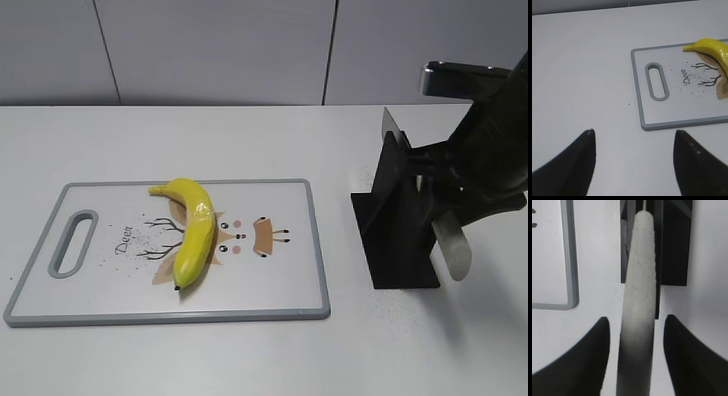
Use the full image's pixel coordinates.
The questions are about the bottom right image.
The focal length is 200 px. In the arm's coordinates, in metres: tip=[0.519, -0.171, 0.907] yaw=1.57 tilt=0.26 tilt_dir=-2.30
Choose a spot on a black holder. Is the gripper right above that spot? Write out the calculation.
Black holder: pixel (675, 249)
Spot straight below the gripper: (637, 332)
Gap right in the image ≈ 0.022 m
Gap up in the image ≈ 0.043 m
Image right, in the arm's axes = (cos(yaw), sin(yaw)) = (cos(1.57), sin(1.57)) = (0.001, 1.000)
Image up, in the arm's axes = (-sin(yaw), cos(yaw)) = (-1.000, 0.001)
Move = gap right * image right + gap up * image up = 0.022 * (0.001, 1.000) + 0.043 * (-1.000, 0.001) = (-0.043, 0.022) m
Goal = tip + move = (0.519, -0.171) + (-0.043, 0.022) = (0.476, -0.149) m
Distance to move = sqrt((-0.043)^2 + 0.022^2) = 0.048 m
Lined up (within 0.02 m)? 0.048 >= 0.02, so no
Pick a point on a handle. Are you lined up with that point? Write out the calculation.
Handle: pixel (638, 282)
Spot straight below the gripper: (637, 332)
Gap right in the image ≈ 0.003 m
Gap up in the image ≈ 0.033 m
Image right, in the arm's axes = (cos(yaw), sin(yaw)) = (cos(1.57), sin(1.57)) = (0.001, 1.000)
Image up, in the arm's axes = (-sin(yaw), cos(yaw)) = (-1.000, 0.001)
Move = gap right * image right + gap up * image up = 0.003 * (0.001, 1.000) + 0.033 * (-1.000, 0.001) = (-0.033, 0.003) m
Goal = tip + move = (0.519, -0.171) + (-0.033, 0.003) = (0.486, -0.168) m
Distance to move = sqrt((-0.033)^2 + 0.003^2) = 0.033 m
Lined up (within 0.02 m)? 0.033 >= 0.02, so no
